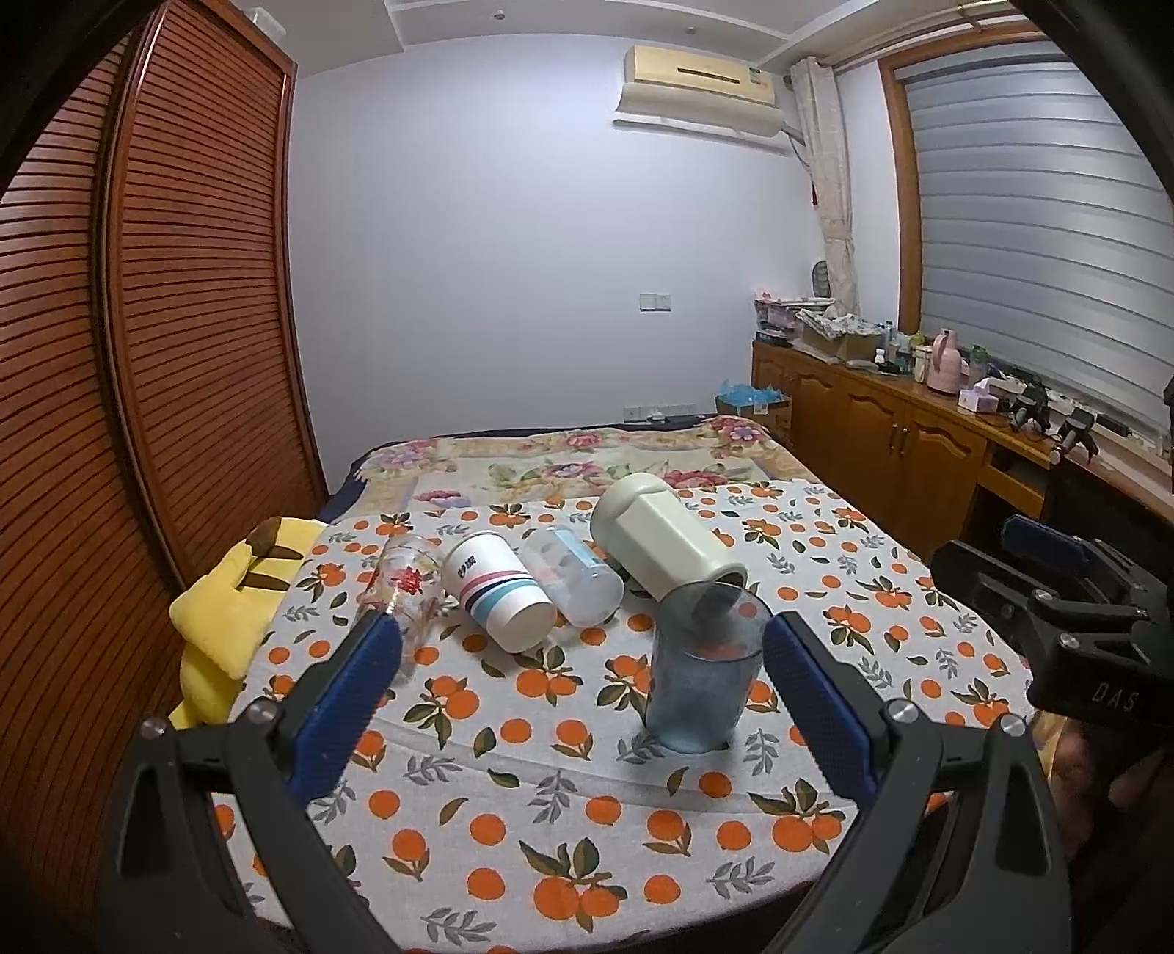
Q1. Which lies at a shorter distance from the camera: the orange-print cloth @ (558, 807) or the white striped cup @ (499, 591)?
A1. the orange-print cloth

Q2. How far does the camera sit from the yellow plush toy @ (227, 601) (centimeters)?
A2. approx. 44.9 centimeters

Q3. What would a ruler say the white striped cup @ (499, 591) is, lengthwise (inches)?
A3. approx. 4.1 inches

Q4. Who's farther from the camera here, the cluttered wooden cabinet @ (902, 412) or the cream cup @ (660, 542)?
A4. the cluttered wooden cabinet

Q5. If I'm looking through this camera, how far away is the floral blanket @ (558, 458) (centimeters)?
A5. approx. 140.5 centimeters

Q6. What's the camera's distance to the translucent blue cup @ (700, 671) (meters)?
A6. approx. 0.210 meters

